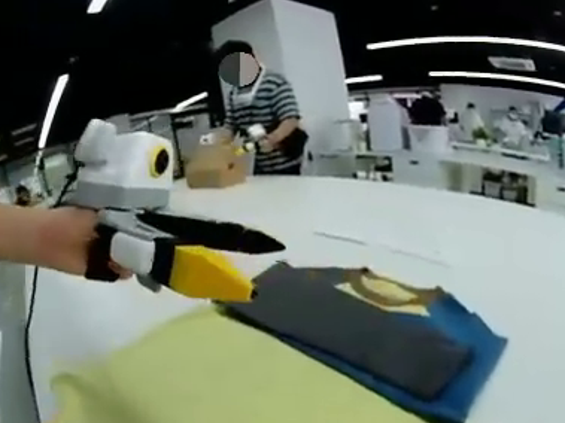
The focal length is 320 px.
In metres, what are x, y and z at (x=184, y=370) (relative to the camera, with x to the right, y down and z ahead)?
(-0.097, 0.155, 0.273)

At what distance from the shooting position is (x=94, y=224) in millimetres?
219

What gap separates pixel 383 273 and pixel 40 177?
226.62 inches

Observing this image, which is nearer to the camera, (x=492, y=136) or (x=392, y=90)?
(x=492, y=136)

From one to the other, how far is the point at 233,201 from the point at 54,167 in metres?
5.097

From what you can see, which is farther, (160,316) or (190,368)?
(160,316)

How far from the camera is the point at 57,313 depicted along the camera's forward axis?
427 millimetres

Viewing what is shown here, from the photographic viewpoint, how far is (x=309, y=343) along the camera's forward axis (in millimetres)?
294

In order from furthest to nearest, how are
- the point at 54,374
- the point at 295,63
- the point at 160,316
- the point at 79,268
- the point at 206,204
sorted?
the point at 295,63 → the point at 206,204 → the point at 160,316 → the point at 54,374 → the point at 79,268

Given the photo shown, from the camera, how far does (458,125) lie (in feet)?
15.458

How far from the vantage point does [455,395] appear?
7.99 inches

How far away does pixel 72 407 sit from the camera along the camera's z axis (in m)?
0.220

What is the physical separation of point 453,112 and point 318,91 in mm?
3014

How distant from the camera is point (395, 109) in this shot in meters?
2.392

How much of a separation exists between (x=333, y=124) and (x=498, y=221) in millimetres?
2419

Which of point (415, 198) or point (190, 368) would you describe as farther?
point (415, 198)

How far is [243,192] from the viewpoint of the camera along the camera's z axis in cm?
118.4

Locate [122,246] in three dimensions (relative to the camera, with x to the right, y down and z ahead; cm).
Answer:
(-9.2, 1.7, 16.7)

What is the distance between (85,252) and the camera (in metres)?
0.223

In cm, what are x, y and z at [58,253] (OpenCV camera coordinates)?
(-18.8, 2.6, 21.8)

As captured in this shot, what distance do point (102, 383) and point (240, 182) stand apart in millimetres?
1235

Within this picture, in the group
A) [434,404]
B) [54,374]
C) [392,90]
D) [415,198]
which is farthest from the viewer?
[392,90]

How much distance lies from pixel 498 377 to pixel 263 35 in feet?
11.420
